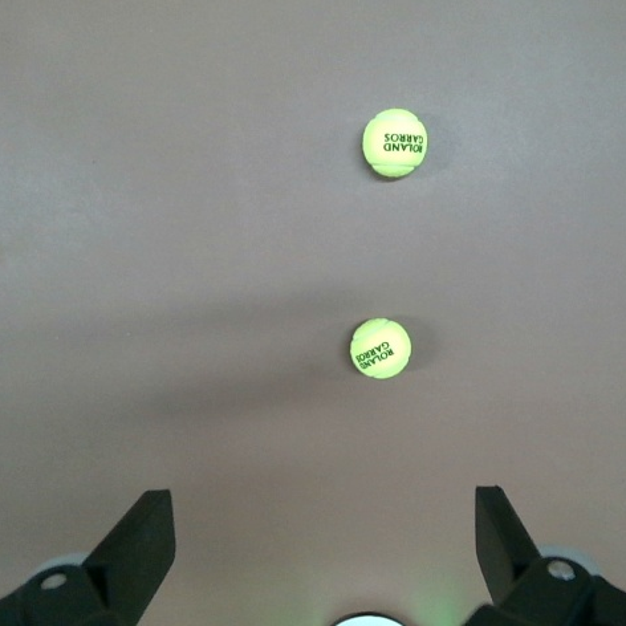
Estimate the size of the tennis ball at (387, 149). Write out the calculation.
Actual size: about 6.5 cm
Endpoints: (371, 166), (417, 120)
Apparent size = sqrt((417 - 371)^2 + (166 - 120)^2) = 65 px
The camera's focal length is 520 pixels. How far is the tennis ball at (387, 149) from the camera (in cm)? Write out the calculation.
Depth = focal length * actual size / apparent size = 520 * 6.5 / 65 = 52.0 cm
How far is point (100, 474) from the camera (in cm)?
65.4
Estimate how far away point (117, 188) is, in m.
0.59
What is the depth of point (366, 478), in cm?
64.9
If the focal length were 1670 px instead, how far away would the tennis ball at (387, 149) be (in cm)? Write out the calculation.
Depth = focal length * actual size / apparent size = 1670 * 6.5 / 65 = 167.0 cm
